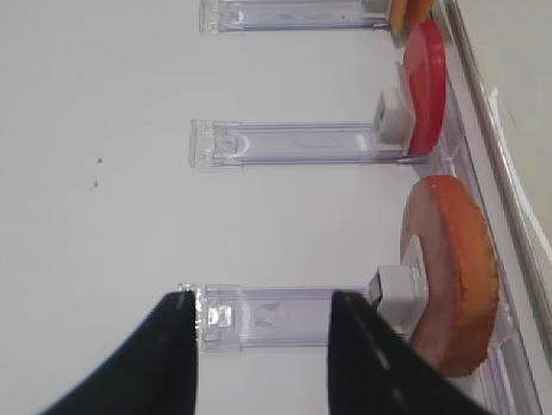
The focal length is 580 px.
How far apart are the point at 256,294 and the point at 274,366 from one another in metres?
0.04

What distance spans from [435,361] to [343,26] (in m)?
0.29

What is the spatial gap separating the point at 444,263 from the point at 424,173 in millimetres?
147

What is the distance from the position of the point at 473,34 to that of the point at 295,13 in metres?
0.14

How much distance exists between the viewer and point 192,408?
0.12 m

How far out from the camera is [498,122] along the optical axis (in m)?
0.42

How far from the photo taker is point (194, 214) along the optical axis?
37.2 cm

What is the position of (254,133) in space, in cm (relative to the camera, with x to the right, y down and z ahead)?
(-1.5, -5.2, 40.9)

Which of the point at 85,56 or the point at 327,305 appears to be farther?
the point at 85,56

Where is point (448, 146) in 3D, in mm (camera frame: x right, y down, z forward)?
(115, -41, 396)

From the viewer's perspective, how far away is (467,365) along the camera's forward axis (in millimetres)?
262

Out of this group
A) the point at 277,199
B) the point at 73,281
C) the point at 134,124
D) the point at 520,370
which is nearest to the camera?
the point at 520,370

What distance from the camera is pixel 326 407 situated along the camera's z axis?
0.31 metres

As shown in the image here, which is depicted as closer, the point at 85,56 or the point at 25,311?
the point at 25,311

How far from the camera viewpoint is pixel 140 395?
79 mm

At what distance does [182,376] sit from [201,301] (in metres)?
0.24

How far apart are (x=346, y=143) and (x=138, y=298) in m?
0.17

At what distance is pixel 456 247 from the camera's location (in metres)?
0.25

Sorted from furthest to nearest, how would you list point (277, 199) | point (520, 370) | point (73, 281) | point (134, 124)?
point (134, 124) → point (277, 199) → point (73, 281) → point (520, 370)

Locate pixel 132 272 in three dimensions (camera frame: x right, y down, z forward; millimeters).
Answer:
(-86, 39, 349)

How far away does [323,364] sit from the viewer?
0.32m

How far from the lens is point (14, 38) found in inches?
18.29

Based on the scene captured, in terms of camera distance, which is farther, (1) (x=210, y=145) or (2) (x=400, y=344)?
(1) (x=210, y=145)
